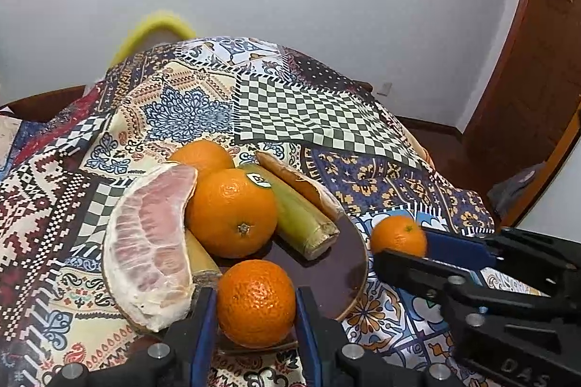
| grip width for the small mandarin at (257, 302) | 31 millimeters |
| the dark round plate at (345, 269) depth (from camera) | 201 millimeters |
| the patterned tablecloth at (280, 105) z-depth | 422 millimeters |
